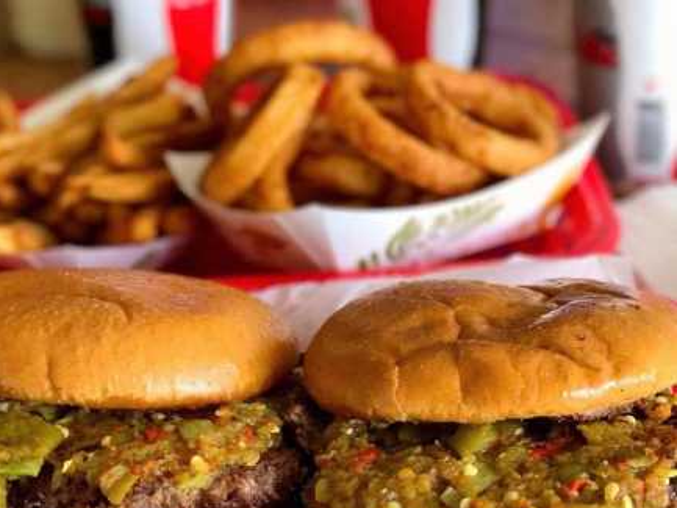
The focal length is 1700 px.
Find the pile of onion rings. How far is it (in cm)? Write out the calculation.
Location: (365, 124)
Edge pixels: (211, 114), (558, 133)
Apparent size = √((558 − 211)² + (133 − 114)²) = 348 px
True size ≈ 13.1 cm
Depth = focal length × true size ÷ apparent size = 1700 × 13.1 ÷ 348 = 64.0 cm
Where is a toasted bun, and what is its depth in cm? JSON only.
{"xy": [102, 338], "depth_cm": 47.3}
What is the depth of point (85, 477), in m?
0.466
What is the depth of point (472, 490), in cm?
45.2
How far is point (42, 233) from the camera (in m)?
0.653
